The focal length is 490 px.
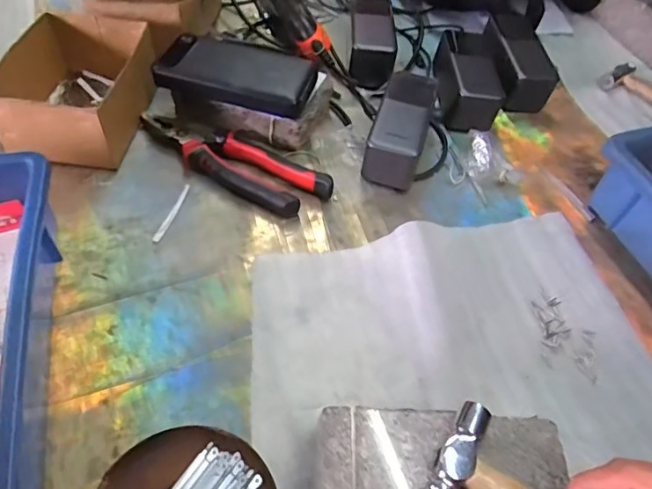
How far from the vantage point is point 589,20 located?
759 mm

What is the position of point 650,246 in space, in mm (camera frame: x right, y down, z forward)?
(290, 2, 439)

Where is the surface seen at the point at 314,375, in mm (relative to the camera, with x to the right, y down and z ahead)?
(-9, 100, 376)

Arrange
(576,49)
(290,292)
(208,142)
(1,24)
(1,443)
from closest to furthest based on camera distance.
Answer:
(1,443), (290,292), (208,142), (1,24), (576,49)

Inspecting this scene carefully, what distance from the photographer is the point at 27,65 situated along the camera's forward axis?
0.49m

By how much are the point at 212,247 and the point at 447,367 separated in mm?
229

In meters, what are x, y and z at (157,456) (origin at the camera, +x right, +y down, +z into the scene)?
(-0.112, 0.140, 0.325)

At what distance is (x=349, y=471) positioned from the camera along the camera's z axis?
282 mm

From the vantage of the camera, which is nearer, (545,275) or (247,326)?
(247,326)

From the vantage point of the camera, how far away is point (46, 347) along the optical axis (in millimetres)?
375

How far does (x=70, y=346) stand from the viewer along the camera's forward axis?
379 millimetres

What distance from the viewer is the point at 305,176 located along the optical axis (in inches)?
18.73

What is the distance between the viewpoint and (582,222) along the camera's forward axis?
49.8cm

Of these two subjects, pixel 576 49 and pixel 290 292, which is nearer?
pixel 290 292

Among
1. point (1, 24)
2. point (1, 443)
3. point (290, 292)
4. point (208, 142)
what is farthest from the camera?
point (1, 24)

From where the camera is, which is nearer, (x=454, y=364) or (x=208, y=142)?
(x=454, y=364)

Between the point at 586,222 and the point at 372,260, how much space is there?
0.782 ft

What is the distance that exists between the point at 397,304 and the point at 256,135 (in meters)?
0.24

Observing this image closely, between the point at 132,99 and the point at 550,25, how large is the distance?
612 millimetres

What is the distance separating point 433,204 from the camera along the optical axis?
49.8 cm

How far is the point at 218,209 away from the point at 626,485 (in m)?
0.37

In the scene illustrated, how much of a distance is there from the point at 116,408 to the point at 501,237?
1.182 feet

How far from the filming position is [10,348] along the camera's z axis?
0.29 metres
